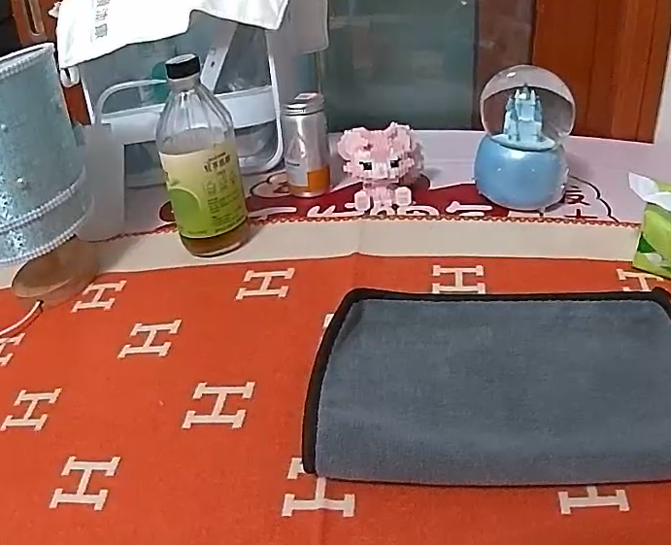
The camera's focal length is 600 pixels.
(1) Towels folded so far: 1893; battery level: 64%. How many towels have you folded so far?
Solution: I have folded 1893 towels so far.
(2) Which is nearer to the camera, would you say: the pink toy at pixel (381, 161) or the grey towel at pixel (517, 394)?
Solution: The grey towel.
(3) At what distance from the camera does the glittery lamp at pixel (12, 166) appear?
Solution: ~48.2 centimetres.
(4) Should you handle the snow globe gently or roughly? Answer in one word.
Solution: Gently
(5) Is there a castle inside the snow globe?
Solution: Yes, there is.
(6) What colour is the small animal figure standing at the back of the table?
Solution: The small animal figure is pink.
